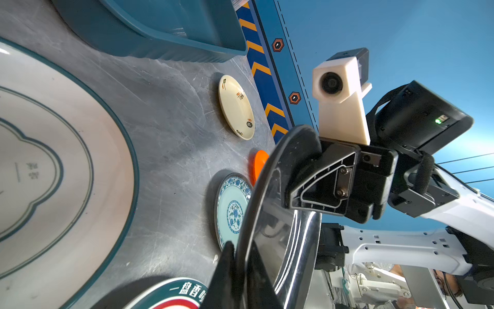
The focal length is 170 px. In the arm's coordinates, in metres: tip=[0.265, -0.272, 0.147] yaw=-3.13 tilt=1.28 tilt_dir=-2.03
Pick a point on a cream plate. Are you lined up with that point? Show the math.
Cream plate: pixel (234, 101)
Going straight down, the gripper lands at: (113, 258)
Error right in the picture ≈ 0.165 m
Error up in the picture ≈ 0.327 m
Picture right, in the arm's axes = (cos(yaw), sin(yaw)) = (cos(-3.13), sin(-3.13)) = (-1.000, -0.012)
Picture up, in the arm's axes = (-sin(yaw), cos(yaw)) = (0.012, -1.000)
Move = error right × picture right + error up × picture up = 0.165 × (-1.000, -0.012) + 0.327 × (0.012, -1.000) = (-0.161, -0.329) m
Target = tip + move = (0.265, -0.272) + (-0.161, -0.329) = (0.104, -0.601) m
Length of the move = √((-0.161)² + (-0.329)²) = 0.366 m
Lined up (within 0.02 m)? 0.366 ≥ 0.02, so no
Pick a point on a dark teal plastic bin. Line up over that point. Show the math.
Dark teal plastic bin: pixel (179, 30)
Going straight down, the gripper lands at: (113, 258)
Error right in the picture ≈ -0.014 m, after correcting for the viewing angle (in raw pixels, the point is right of the landing spot)
Error up in the picture ≈ 0.335 m
Picture right, in the arm's axes = (cos(yaw), sin(yaw)) = (cos(-3.13), sin(-3.13)) = (-1.000, -0.012)
Picture up, in the arm's axes = (-sin(yaw), cos(yaw)) = (0.012, -1.000)
Move = error right × picture right + error up × picture up = -0.014 × (-1.000, -0.012) + 0.335 × (0.012, -1.000) = (0.018, -0.335) m
Target = tip + move = (0.265, -0.272) + (0.018, -0.335) = (0.283, -0.607) m
Length of the move = √(0.018² + (-0.335)²) = 0.335 m
Lined up already (within 0.02 m)? 0.335 ≥ 0.02, so no
